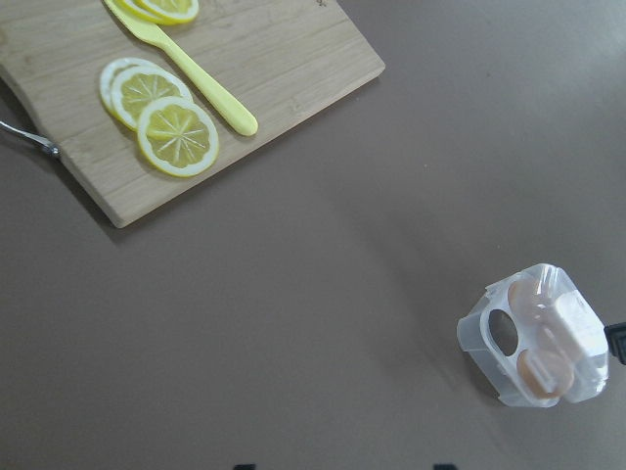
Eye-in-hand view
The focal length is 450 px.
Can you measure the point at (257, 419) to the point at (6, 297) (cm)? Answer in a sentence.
That's roughly 19.0 cm.
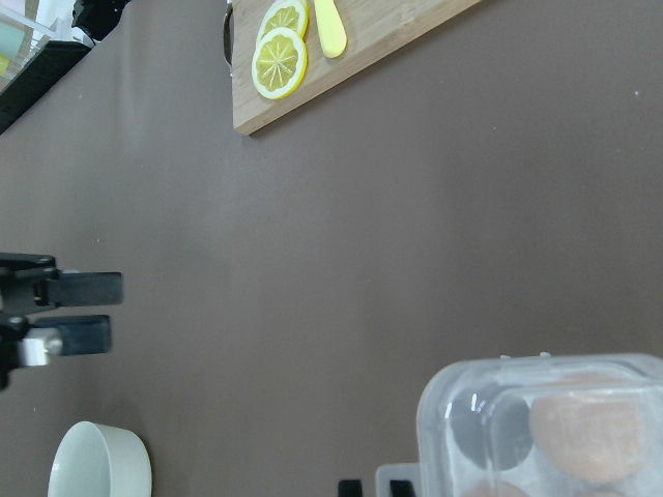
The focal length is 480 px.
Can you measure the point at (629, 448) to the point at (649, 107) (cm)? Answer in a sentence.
That's roughly 16.6 cm.
